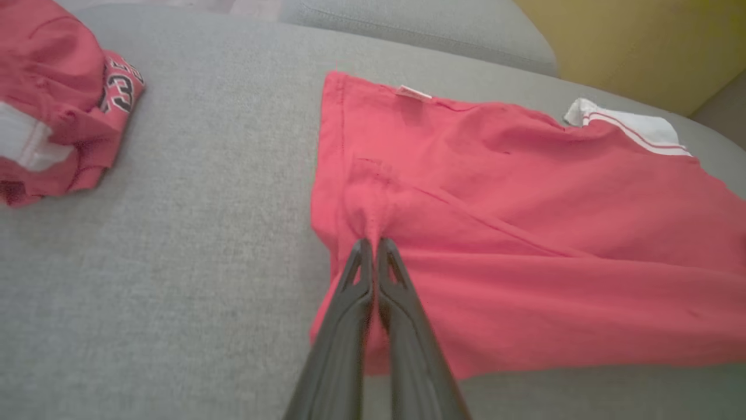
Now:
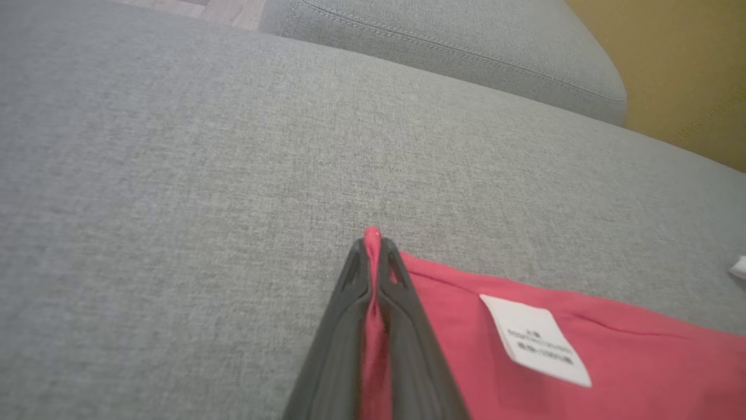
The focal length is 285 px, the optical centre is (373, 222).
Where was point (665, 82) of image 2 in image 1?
[586, 46]
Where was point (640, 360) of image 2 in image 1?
[479, 129]
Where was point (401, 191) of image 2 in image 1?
[368, 77]
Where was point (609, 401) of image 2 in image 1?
[459, 137]
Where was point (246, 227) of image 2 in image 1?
[300, 83]
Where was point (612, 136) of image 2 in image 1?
[510, 67]
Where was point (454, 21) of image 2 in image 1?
[413, 14]
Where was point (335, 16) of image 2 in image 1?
[330, 16]
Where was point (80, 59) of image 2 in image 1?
[206, 29]
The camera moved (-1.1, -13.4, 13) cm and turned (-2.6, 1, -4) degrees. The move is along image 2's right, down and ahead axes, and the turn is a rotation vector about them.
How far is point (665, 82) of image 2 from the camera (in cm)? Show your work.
Match in image 1: (586, 46)
Lens distortion: too large to triangulate
Depth: about 42.5 cm
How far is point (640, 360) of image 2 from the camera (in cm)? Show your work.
Match in image 1: (479, 129)
Lens distortion: too large to triangulate
Depth: about 10.2 cm
